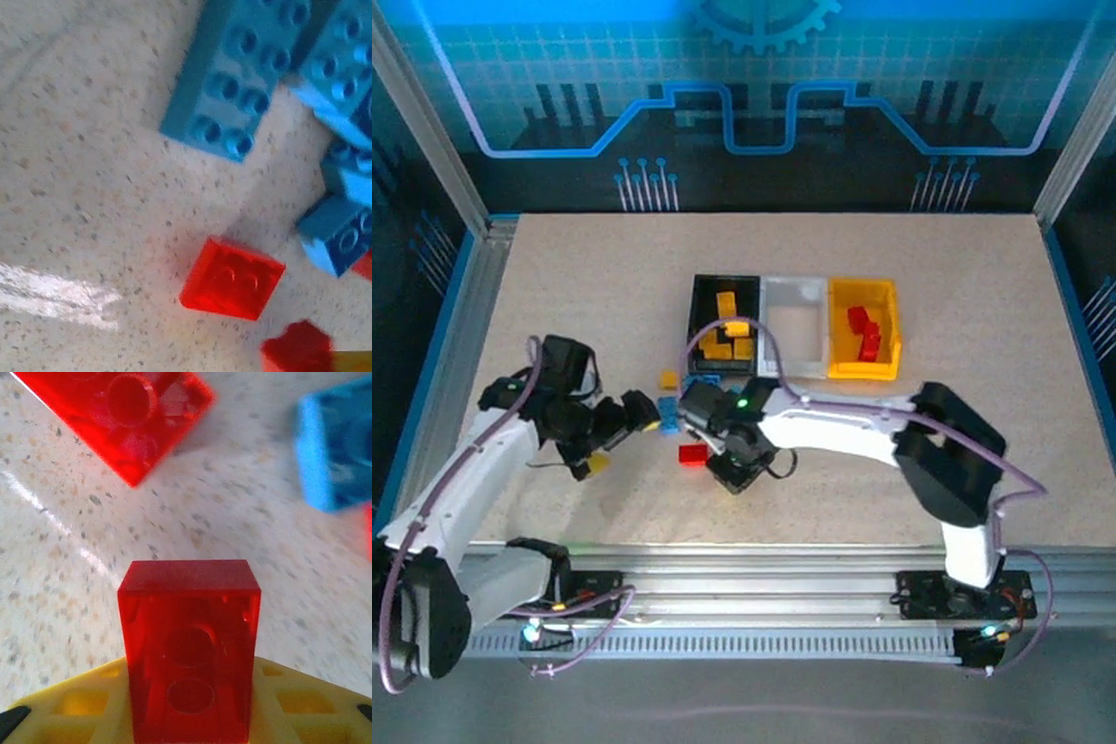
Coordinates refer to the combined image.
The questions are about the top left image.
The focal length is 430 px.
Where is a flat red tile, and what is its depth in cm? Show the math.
Location: (230, 277)
Edge pixels: (218, 314), (247, 249)
Size in the image = sqrt((247 - 218)^2 + (314 - 249)^2) = 71 px
Real size ≈ 3.3 cm
Depth = focal length * real size / size in the image = 430 * 3.3 / 71 = 20.0 cm
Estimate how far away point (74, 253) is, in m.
0.179
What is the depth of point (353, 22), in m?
0.163
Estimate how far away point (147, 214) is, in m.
0.186
